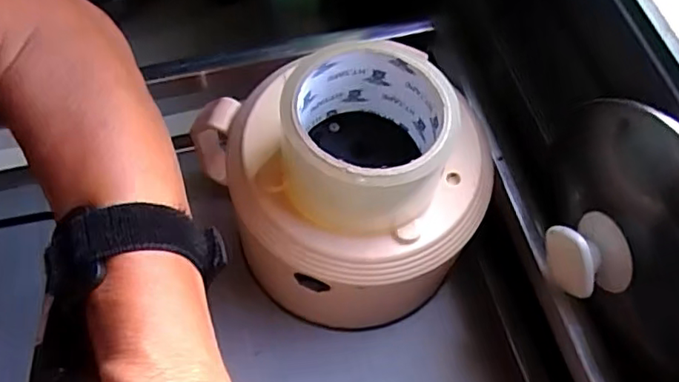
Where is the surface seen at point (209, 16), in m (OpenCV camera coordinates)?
(-0.206, -0.277, 0.931)

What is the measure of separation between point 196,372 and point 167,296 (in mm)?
30

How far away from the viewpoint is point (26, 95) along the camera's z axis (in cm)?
24.3

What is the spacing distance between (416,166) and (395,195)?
0.165ft

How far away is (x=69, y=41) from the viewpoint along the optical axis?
0.26m

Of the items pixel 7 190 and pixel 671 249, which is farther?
pixel 7 190

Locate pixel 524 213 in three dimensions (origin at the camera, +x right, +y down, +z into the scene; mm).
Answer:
(122, 15, 387)

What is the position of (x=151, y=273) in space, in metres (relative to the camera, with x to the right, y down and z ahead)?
(-0.069, 0.030, 0.215)

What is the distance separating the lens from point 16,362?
16.38 inches

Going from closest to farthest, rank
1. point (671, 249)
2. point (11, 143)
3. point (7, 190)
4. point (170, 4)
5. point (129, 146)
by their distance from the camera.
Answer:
point (129, 146) → point (671, 249) → point (7, 190) → point (11, 143) → point (170, 4)

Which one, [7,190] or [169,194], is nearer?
[169,194]

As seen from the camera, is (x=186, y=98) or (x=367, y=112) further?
(x=186, y=98)

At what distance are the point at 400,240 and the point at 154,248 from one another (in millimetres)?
149

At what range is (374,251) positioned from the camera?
1.067 ft

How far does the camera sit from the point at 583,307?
14.04 inches

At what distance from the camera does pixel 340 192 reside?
1.103 ft

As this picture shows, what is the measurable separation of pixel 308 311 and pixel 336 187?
129mm

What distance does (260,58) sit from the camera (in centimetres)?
41.7

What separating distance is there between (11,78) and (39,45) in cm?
1.9

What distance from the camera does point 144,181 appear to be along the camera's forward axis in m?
0.24

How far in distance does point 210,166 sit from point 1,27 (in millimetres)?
206

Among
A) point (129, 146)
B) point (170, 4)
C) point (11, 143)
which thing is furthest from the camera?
point (170, 4)

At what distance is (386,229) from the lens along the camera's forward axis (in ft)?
1.08
